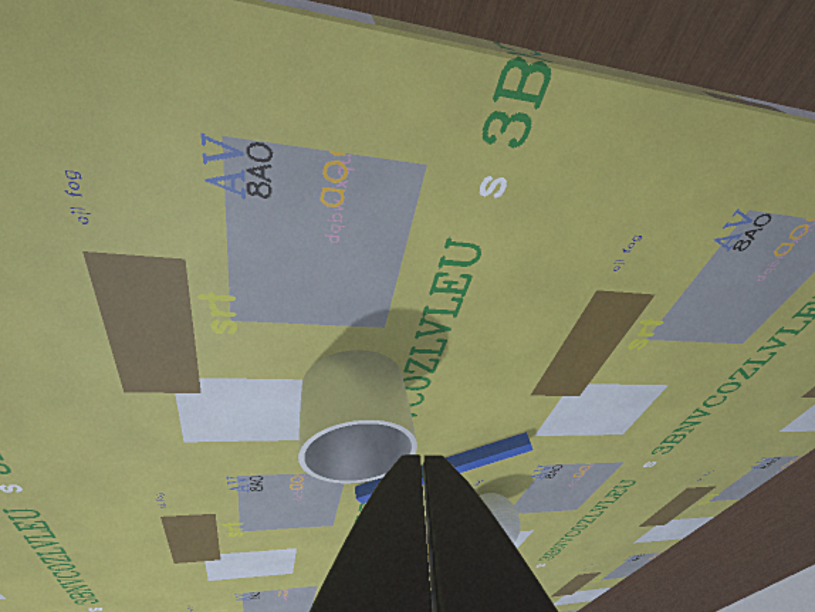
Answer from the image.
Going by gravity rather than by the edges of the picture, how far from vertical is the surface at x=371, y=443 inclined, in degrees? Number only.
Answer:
1
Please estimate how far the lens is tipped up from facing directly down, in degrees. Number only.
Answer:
44
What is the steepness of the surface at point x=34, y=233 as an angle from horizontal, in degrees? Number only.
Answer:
0
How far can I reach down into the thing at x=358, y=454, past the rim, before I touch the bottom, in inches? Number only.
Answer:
2.3
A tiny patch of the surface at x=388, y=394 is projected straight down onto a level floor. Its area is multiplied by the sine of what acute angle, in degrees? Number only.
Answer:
1
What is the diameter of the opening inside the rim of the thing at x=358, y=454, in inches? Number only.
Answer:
3.2
